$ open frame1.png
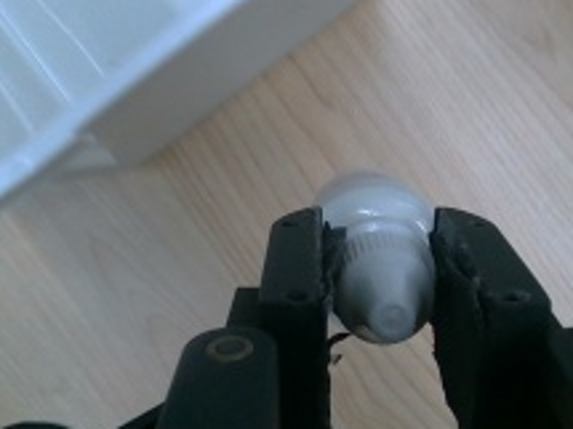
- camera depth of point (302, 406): 8 cm
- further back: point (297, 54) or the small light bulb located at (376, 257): Point (297, 54)
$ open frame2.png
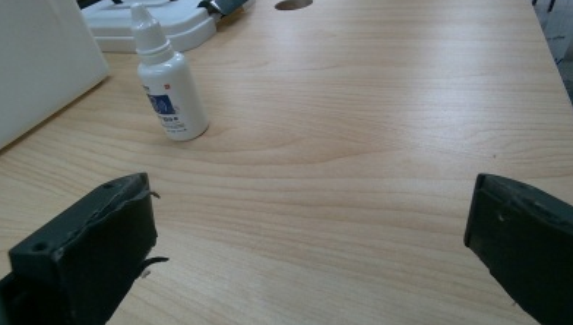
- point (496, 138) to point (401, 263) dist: 10 cm
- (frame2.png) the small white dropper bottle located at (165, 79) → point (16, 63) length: 14 cm
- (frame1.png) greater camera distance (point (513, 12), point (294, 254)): Point (513, 12)
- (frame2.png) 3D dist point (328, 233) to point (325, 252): 1 cm
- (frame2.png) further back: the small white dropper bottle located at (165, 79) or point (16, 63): Point (16, 63)
